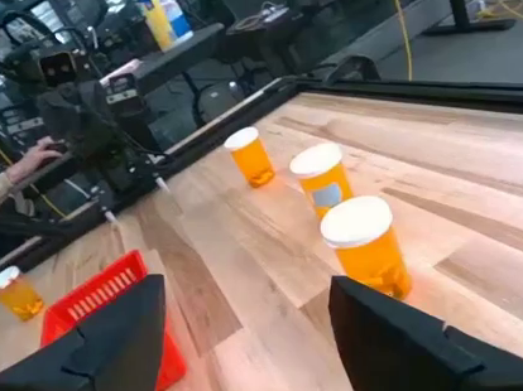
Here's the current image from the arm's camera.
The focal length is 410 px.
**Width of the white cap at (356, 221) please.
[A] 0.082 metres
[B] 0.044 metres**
B

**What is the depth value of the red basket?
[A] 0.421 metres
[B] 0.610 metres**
A

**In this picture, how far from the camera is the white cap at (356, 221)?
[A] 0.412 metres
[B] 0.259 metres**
B

